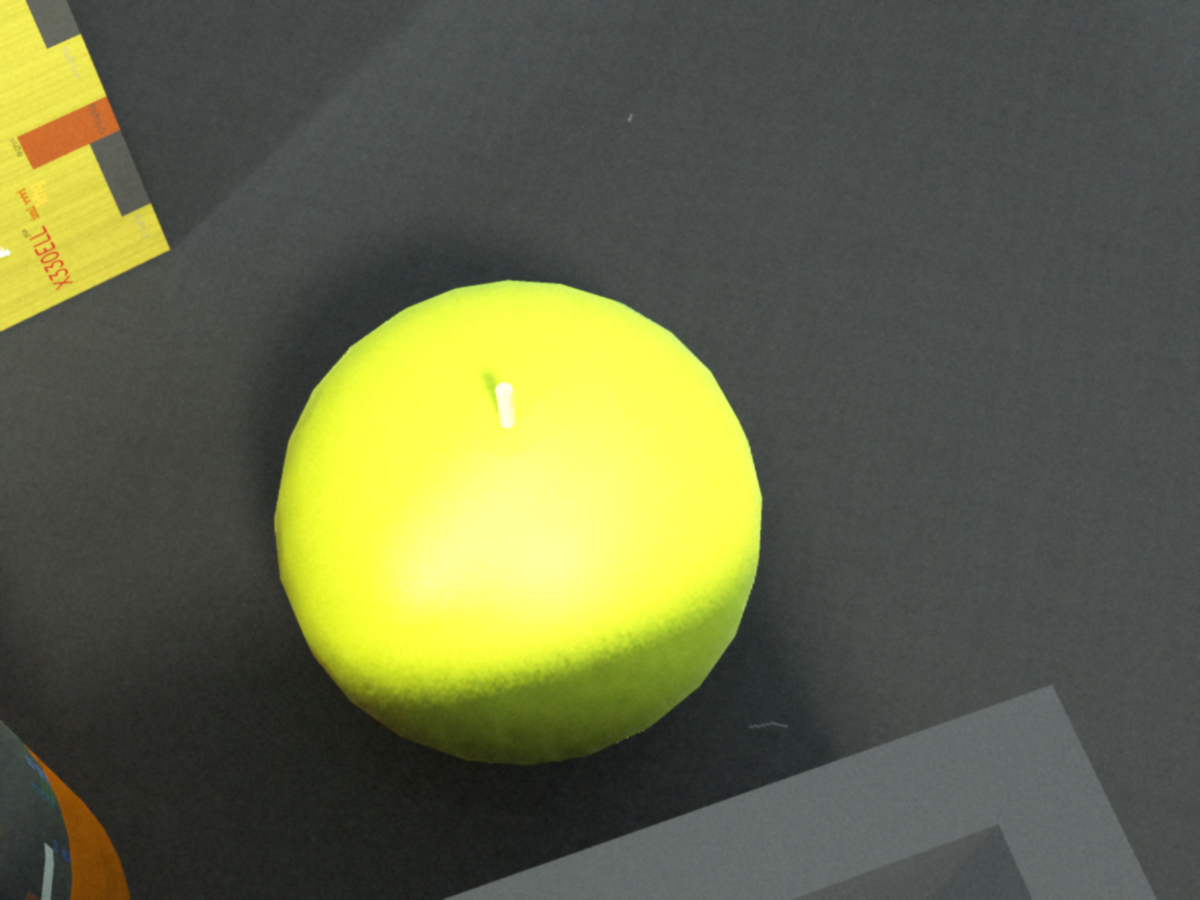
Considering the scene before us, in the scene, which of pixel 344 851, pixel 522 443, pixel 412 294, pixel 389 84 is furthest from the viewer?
pixel 389 84

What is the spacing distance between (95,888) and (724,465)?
12.6cm

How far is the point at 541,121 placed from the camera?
397 millimetres

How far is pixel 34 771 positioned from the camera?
0.923ft

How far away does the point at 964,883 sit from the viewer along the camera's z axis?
0.228 metres

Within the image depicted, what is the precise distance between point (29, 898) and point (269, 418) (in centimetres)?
12.6

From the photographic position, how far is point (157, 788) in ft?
1.086

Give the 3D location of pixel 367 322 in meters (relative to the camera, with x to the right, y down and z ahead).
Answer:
(-0.049, -0.027, 0.374)

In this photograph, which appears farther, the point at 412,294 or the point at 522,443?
the point at 412,294

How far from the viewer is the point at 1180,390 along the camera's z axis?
0.366 meters

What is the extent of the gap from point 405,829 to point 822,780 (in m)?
0.137

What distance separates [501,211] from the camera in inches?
15.21

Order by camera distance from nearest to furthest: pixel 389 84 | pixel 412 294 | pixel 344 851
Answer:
pixel 344 851
pixel 412 294
pixel 389 84

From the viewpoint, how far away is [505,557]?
0.272 m

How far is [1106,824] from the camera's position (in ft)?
0.675

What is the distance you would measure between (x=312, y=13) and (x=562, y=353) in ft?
0.536

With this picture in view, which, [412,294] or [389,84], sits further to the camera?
[389,84]

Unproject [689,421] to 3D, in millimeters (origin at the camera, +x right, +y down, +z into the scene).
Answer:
(14, -5, 287)

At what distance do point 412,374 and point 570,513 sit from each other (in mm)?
35

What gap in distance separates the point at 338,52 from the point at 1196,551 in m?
0.215

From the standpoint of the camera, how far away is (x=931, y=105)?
39.8cm

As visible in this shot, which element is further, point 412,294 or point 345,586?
point 412,294

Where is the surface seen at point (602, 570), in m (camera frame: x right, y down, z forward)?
(0.000, 0.018, 0.274)
